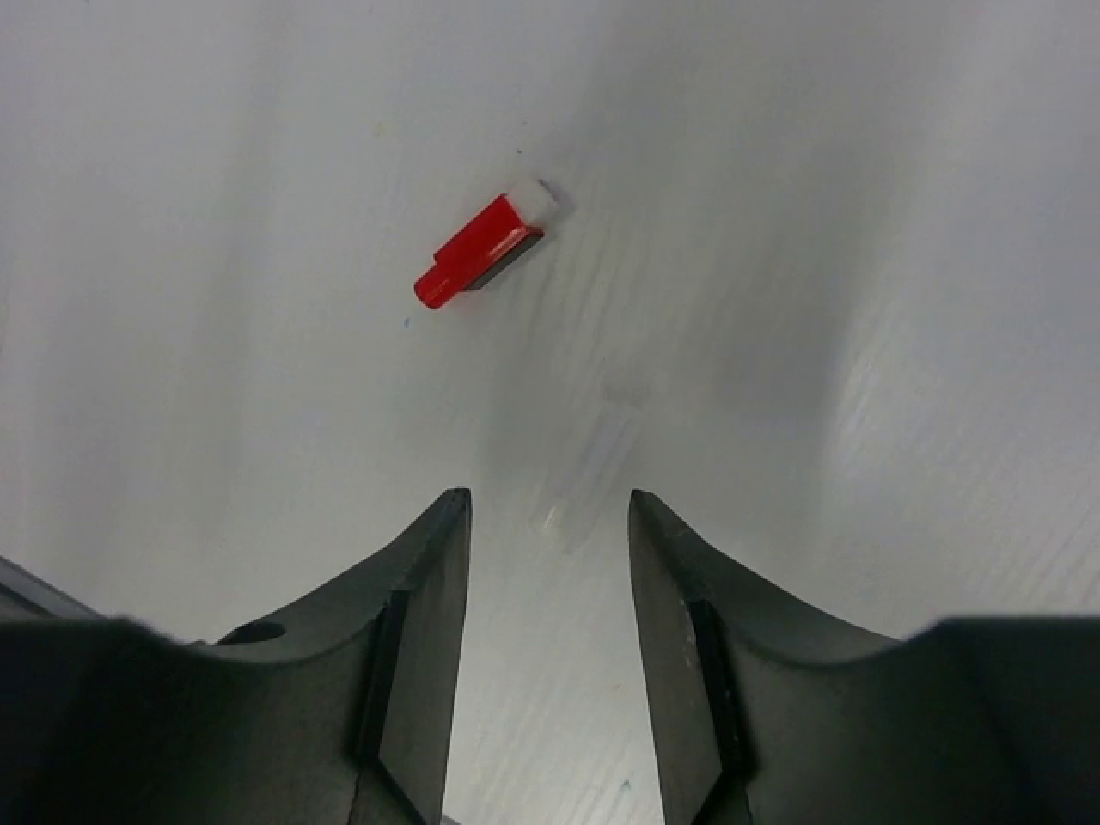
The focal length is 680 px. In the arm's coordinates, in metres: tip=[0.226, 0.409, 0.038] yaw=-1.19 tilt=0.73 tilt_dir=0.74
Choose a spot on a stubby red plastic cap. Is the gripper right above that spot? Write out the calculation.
Stubby red plastic cap: at (506, 227)
Spot straight below the gripper: (583, 473)
Gap right in the image ≈ -0.014 m
Gap up in the image ≈ 0.061 m
Image right, in the arm's axes = (cos(yaw), sin(yaw)) = (cos(-1.19), sin(-1.19)) = (0.372, -0.928)
Image up, in the arm's axes = (-sin(yaw), cos(yaw)) = (0.928, 0.372)
Move = gap right * image right + gap up * image up = -0.014 * (0.372, -0.928) + 0.061 * (0.928, 0.372) = (0.051, 0.036) m
New position = tip + move = (0.226, 0.409) + (0.051, 0.036) = (0.277, 0.445) m
Length of the move = sqrt(0.051^2 + 0.036^2) = 0.062 m
Lined up (within 0.02 m)? 0.062 >= 0.02, so no
